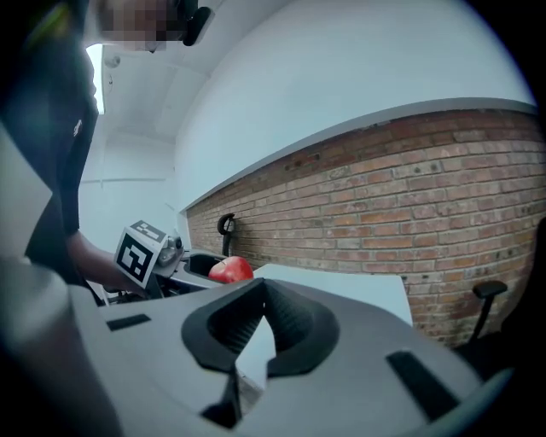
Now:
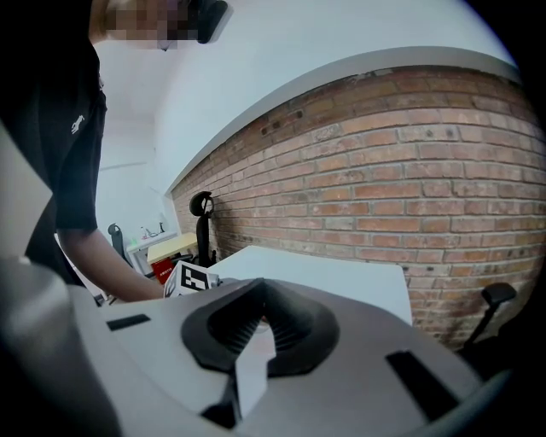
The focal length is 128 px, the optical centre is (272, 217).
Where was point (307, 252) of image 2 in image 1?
[322, 268]
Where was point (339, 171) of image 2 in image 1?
[348, 202]
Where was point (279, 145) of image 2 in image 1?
[300, 180]
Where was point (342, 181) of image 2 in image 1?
[350, 210]
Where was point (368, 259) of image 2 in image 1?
[372, 272]
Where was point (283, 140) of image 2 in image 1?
[303, 176]
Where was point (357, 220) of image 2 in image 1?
[363, 240]
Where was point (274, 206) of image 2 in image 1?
[293, 229]
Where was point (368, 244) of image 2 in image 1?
[372, 259]
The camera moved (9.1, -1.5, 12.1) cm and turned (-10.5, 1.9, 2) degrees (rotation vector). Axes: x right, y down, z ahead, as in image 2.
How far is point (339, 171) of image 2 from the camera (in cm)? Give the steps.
Same point in image 1: (348, 202)
Lens distortion: too large to triangulate
Estimated depth ~ 41.7 cm
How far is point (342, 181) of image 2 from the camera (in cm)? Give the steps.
Same point in image 1: (350, 210)
Lens distortion: too large to triangulate
Estimated depth ~ 41.8 cm
